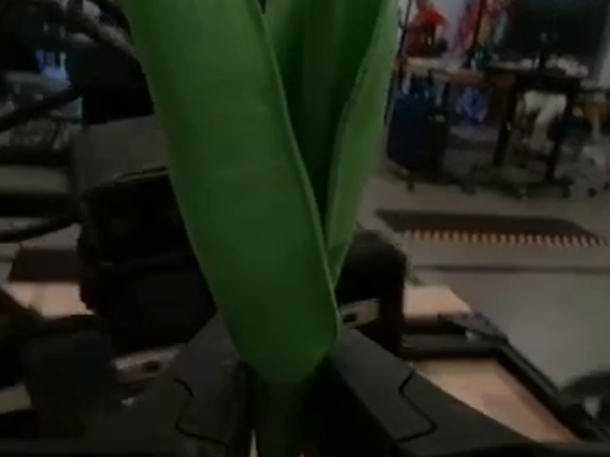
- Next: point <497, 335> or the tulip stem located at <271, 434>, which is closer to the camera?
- the tulip stem located at <271, 434>
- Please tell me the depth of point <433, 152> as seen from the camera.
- Roughly 451.7 centimetres.
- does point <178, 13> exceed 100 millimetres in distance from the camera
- No.
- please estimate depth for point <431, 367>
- 66.2 centimetres or so.
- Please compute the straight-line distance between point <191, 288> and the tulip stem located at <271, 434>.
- Somewhere around 13.3 centimetres.
